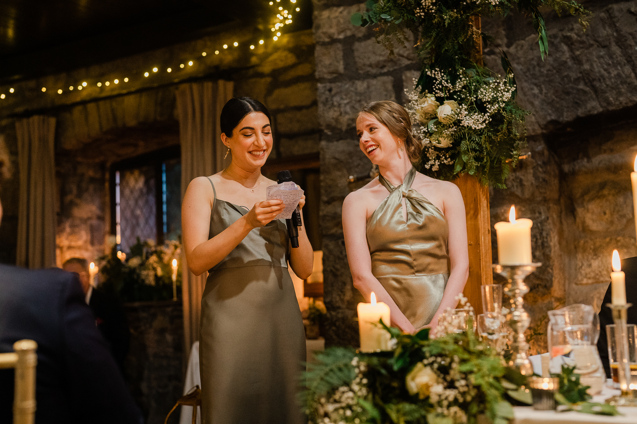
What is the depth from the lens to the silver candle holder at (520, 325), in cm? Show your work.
Edges: (521, 264), (521, 374)
Actual size across the line of sight ≈ 24.1 cm
Apparent size = 374 − 264 = 110 px
Focal length ≈ 580 px
Distance = focal length × actual size / apparent size = 580 × 24.1 / 110 = 127.1 cm
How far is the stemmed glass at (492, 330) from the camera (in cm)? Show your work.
Edges: (498, 313), (498, 351)
Actual size across the line of sight ≈ 9.1 cm
Apparent size = 351 − 313 = 38 px
Distance = focal length × actual size / apparent size = 580 × 9.1 / 38 = 138.9 cm
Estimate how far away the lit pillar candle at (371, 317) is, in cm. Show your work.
Edges: (372, 292), (376, 351)
Actual size across the line of sight ≈ 12.8 cm
Apparent size = √((376 − 372)² + (351 − 292)²) = 59 px
Distance = focal length × actual size / apparent size = 580 × 12.8 / 59 = 125.8 cm
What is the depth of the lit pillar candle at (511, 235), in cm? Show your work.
Edges: (513, 205), (513, 265)
Actual size across the line of sight ≈ 12.7 cm
Apparent size = 265 − 205 = 60 px
Distance = focal length × actual size / apparent size = 580 × 12.7 / 60 = 122.8 cm
